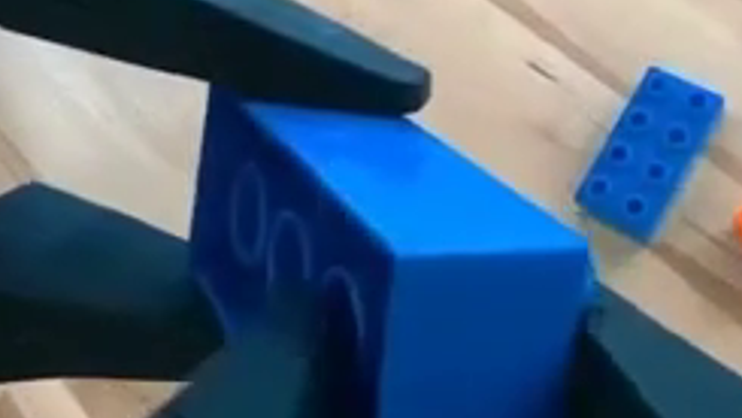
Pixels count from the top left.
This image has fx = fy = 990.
Query: Roughly how long would you say the blue block at 667,122 is?
Result: 2.6 inches
Query: narrower than 3 inches, the blue block at 667,122?
Result: yes
